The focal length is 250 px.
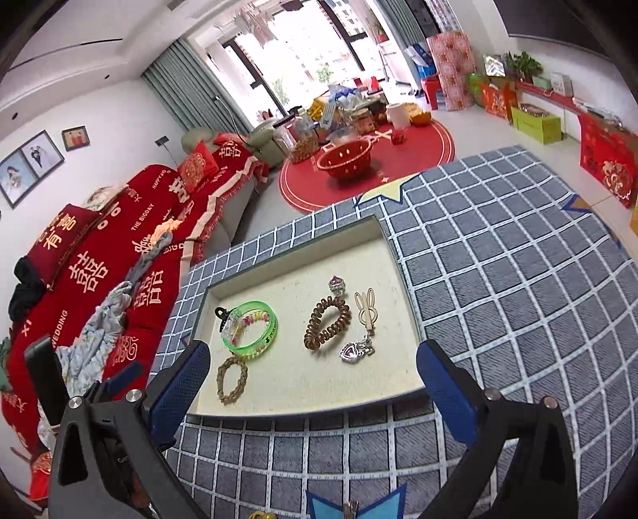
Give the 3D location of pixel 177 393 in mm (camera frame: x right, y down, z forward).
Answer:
(-50, 45, 74)

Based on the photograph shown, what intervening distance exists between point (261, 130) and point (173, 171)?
38.01 inches

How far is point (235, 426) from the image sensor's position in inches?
9.00

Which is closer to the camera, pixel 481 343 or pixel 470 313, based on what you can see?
pixel 481 343

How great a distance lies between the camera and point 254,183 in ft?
6.977

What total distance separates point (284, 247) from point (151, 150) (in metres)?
2.749

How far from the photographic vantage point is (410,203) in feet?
1.049

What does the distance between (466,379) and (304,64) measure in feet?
15.515

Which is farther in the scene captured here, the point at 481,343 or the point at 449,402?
the point at 481,343

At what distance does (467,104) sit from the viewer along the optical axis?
1.547 metres

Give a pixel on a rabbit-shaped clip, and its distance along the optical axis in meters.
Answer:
(366, 310), 0.245 meters

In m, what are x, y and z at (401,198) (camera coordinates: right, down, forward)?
(0.133, -0.111, 0.337)

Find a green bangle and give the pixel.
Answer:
[250,329]

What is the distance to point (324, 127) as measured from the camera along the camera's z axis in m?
1.036

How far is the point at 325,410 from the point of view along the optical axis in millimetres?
168

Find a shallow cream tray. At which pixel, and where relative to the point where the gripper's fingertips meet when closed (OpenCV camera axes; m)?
(297, 249), offset (-0.021, -0.067, 0.196)

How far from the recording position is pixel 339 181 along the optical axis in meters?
0.717

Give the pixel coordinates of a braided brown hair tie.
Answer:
(232, 378)

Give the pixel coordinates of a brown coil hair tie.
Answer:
(328, 324)

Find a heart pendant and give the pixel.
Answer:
(355, 350)

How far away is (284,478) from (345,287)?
8.49 inches

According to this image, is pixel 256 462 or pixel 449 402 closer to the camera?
pixel 449 402

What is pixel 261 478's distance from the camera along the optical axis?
17.4 centimetres
